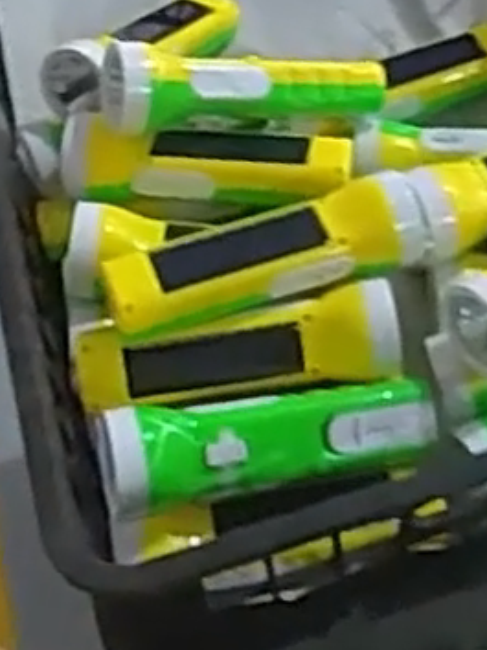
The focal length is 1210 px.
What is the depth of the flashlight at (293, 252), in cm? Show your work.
Edge pixels: (104, 299), (444, 191)
Real span: about 19.1 cm
Span in the image = sqrt((444 - 104)^2 + (299 - 191)^2) = 357 px
Distance = focal length * real span / span in the image = 1210 * 19.1 / 357 = 64.7 cm
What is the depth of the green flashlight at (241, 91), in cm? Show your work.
Edge pixels: (98, 84), (384, 106)
Real span: about 17.2 cm
Span in the image = sqrt((384 - 98)^2 + (106 - 84)^2) = 287 px
Distance = focal length * real span / span in the image = 1210 * 17.2 / 287 = 72.5 cm
